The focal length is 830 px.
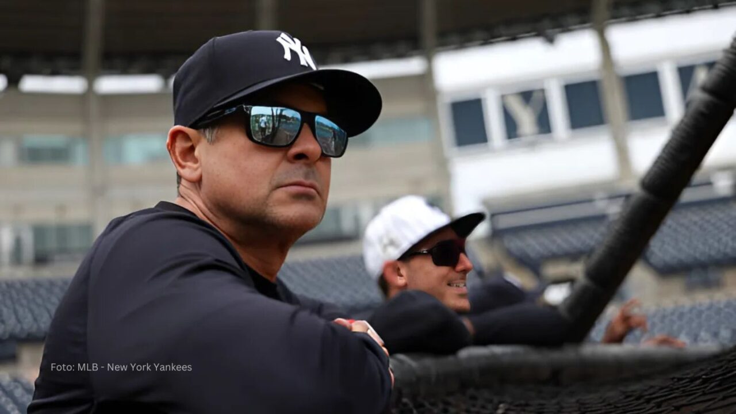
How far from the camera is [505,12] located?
15.6m

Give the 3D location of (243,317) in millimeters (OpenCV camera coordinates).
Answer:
(-140, 124, 933)

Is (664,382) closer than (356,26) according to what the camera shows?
Yes

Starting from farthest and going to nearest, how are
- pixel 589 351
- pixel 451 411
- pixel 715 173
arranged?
pixel 715 173 → pixel 589 351 → pixel 451 411

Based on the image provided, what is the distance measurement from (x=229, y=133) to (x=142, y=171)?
14814 mm

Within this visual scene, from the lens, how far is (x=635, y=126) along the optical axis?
1545 cm

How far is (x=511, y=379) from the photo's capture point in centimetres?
295

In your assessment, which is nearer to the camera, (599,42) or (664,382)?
(664,382)

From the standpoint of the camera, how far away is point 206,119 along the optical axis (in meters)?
1.19

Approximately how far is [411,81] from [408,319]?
14164 millimetres

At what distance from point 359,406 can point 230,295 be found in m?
0.20

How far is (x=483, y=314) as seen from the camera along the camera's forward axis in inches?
122

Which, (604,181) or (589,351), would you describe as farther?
(604,181)

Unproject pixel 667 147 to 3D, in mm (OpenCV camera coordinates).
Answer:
(837, -166, 2316)

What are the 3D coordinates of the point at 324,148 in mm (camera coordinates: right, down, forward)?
(-66, -89, 1254)

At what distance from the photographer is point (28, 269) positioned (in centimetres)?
1402

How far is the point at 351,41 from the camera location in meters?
16.1

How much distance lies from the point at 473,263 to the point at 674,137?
452 inches

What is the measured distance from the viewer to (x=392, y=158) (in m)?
15.9

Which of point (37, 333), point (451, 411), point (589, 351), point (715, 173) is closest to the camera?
point (451, 411)

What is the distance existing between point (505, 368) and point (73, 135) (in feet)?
44.9

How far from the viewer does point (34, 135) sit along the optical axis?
588 inches

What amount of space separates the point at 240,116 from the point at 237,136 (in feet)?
0.10
